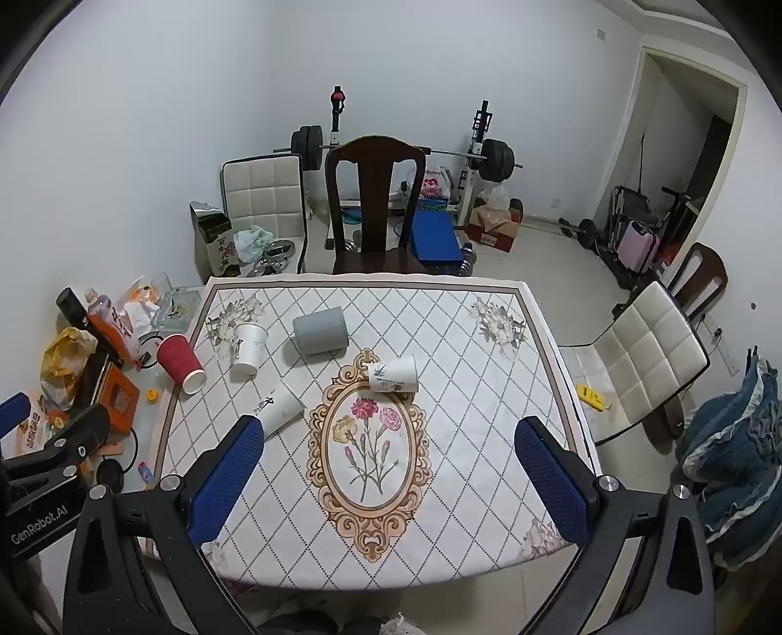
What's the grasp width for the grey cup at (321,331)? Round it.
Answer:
0.10m
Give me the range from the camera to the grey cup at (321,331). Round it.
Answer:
0.58m
